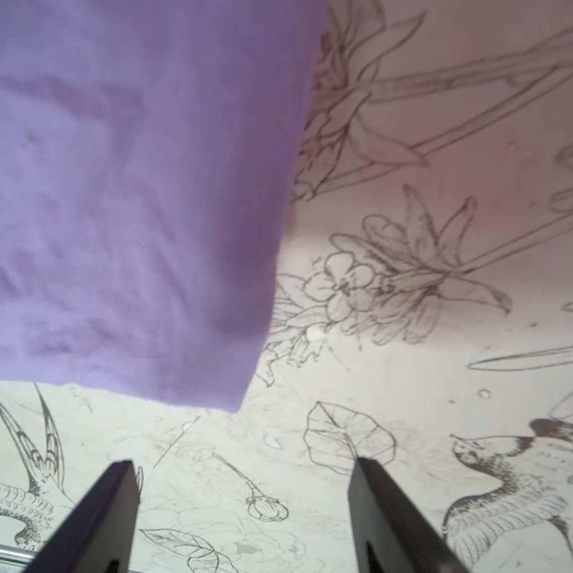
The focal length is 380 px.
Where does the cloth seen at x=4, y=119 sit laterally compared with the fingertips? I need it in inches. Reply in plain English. The side offset from the fingertips to the cloth seen at x=4, y=119 works out to 2.0 inches to the left.
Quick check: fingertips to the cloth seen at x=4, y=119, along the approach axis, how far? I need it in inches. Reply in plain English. Looking down the gripper's axis, the fingertips are behind the cloth seen at x=4, y=119 by 0.8 inches.
